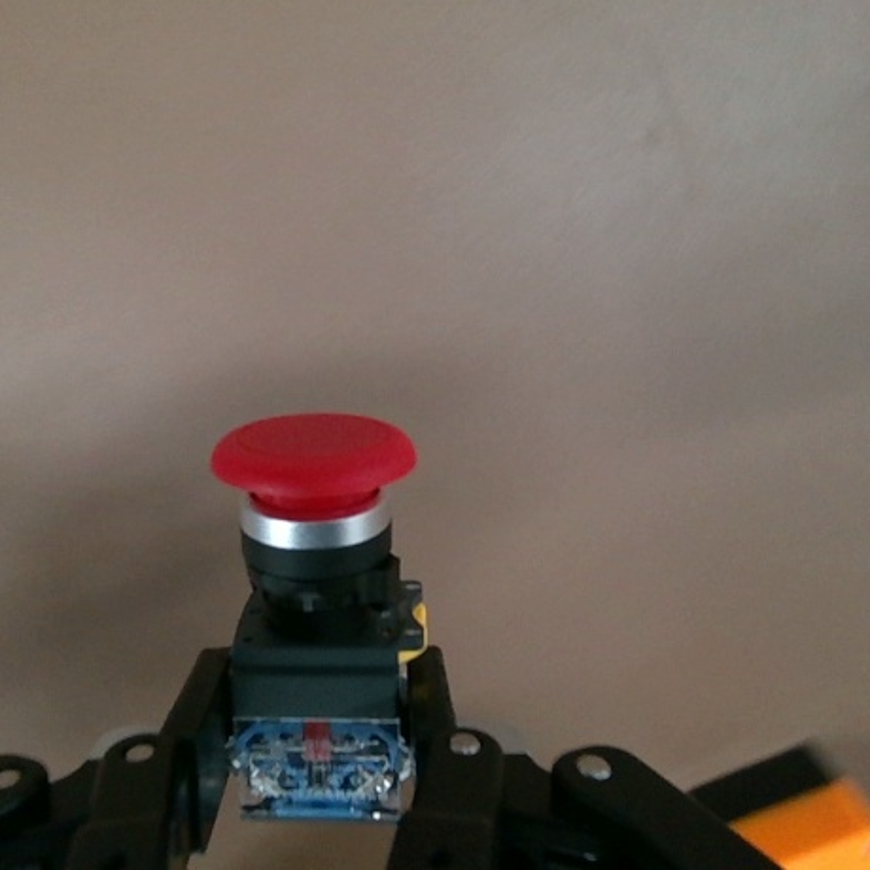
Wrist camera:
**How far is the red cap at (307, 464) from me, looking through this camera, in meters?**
0.137 meters.

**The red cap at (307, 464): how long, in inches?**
1.6 inches.

